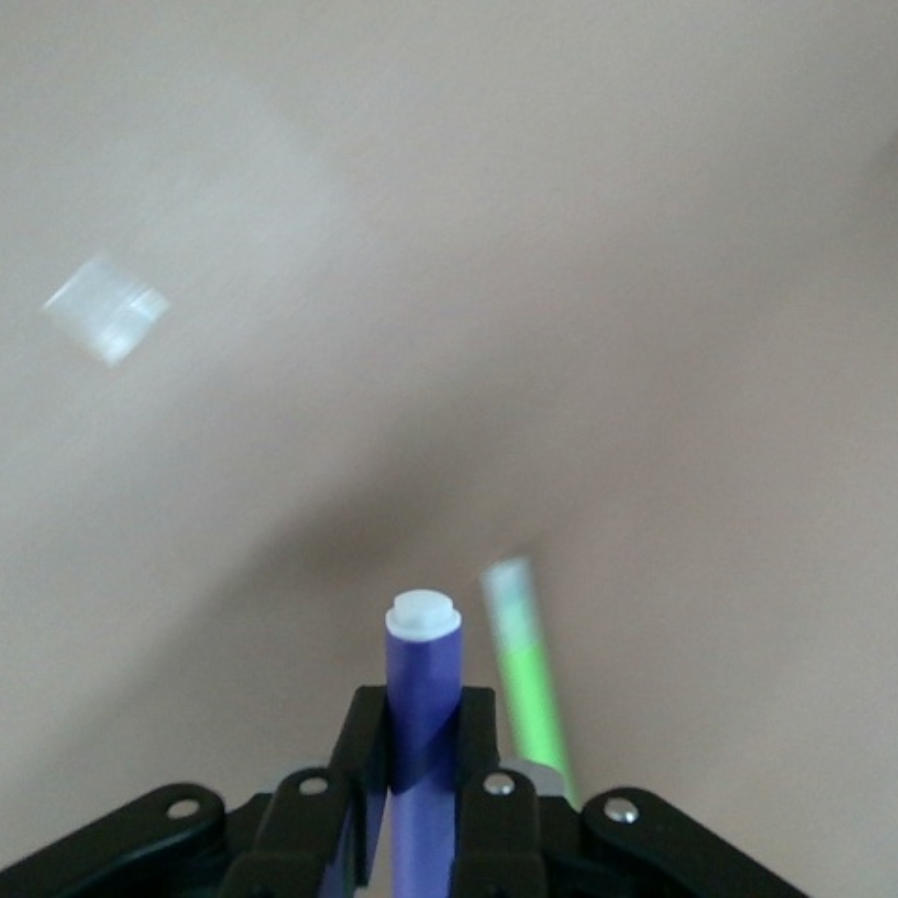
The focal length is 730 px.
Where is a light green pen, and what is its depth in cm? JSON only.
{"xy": [522, 655], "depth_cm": 30.8}
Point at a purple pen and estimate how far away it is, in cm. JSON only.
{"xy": [421, 618], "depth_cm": 14.2}
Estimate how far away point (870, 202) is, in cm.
33.2
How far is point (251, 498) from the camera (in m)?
0.28
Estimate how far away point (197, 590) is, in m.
0.28
